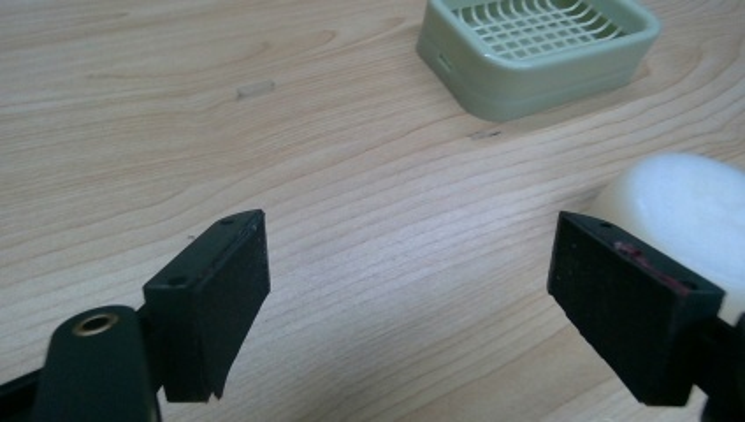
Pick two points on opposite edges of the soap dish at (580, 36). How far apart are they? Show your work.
Real size: about 12.2 cm
Edge pixels: (424, 60), (640, 60)
Size in pixels = 640 - 424 = 216 px
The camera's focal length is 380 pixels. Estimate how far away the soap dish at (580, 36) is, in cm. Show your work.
Depth = focal length * real size / size in pixels = 380 * 12.2 / 216 = 21.5 cm
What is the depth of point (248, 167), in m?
0.18
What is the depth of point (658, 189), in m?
0.14
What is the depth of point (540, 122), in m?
0.21
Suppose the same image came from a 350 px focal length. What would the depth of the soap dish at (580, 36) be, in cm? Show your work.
Depth = focal length * real size / size in pixels = 350 * 12.2 / 216 = 19.8 cm
